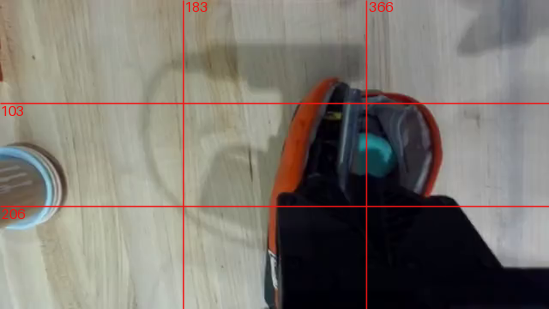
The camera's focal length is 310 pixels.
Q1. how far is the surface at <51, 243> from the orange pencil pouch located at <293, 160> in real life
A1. Approximately 28 cm

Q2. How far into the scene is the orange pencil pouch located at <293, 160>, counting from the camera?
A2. Approximately 21 cm

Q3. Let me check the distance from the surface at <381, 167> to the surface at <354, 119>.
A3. Approximately 7 cm

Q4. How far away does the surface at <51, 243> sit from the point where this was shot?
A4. Approximately 32 cm

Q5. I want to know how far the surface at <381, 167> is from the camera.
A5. Approximately 25 cm

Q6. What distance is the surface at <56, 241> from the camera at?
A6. Approximately 32 cm

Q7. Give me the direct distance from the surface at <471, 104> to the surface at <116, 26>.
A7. Approximately 33 cm

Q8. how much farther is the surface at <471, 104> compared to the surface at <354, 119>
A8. Approximately 8 cm

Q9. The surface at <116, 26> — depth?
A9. Approximately 29 cm

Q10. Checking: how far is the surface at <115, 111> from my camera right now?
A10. Approximately 30 cm

